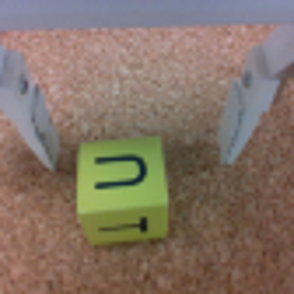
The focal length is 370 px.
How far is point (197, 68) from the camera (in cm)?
23.5
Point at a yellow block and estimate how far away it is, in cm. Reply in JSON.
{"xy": [124, 190], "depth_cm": 14.5}
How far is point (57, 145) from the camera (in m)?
0.190
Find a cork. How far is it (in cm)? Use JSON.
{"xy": [159, 54], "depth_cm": 24.2}
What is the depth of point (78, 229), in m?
0.174
